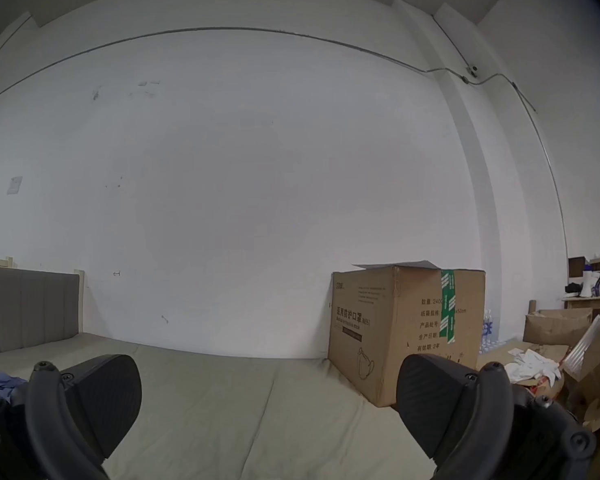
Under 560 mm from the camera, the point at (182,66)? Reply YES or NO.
NO
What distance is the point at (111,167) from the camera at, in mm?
1112 mm, roughly.
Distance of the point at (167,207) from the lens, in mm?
Depth: 1165 mm.
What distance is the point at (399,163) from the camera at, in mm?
That's 1579 mm.
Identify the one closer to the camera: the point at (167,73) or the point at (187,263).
The point at (187,263).
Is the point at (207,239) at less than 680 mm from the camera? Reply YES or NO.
NO
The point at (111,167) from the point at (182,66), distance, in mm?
1020 mm
